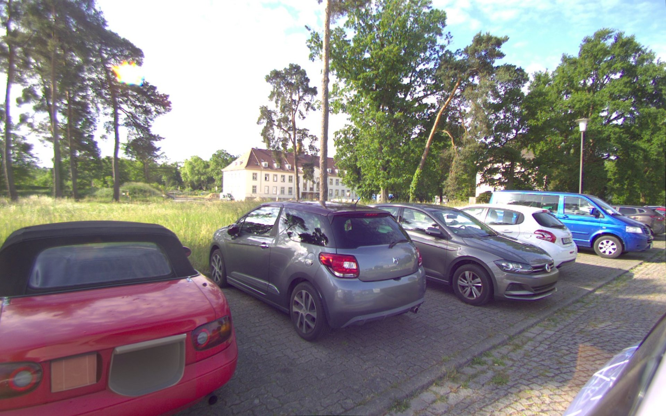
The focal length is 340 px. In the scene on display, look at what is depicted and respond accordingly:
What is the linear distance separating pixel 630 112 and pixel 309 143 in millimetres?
43945

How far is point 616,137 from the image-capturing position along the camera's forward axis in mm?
45823

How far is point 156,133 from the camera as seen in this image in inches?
1668

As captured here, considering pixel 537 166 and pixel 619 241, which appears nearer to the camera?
pixel 619 241

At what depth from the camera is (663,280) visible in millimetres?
7059

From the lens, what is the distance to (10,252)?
2.33 meters

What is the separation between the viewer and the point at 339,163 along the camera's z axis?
2685 inches

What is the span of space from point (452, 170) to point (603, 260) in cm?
3209

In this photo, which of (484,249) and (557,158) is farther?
(557,158)

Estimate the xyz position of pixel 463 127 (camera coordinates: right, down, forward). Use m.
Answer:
(15.96, -8.76, 40.69)

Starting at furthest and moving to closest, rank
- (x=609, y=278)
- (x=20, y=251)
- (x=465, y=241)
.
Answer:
(x=609, y=278), (x=465, y=241), (x=20, y=251)

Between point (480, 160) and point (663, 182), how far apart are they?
4560 centimetres

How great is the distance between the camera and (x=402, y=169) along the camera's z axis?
46.6m

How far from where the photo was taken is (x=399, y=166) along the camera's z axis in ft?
145

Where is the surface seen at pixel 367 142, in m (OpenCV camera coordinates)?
(4.98, -7.56, 44.01)

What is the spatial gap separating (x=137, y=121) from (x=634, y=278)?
48633mm

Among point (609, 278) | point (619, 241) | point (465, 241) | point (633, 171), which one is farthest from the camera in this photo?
point (633, 171)

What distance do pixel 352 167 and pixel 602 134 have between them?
40.2m

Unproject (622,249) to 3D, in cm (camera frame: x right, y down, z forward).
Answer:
(871, 130, 1019)

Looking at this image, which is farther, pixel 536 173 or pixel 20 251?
pixel 536 173

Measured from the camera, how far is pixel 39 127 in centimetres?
4235

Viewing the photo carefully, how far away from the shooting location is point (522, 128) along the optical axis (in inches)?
2062

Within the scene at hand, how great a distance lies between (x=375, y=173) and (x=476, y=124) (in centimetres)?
1291
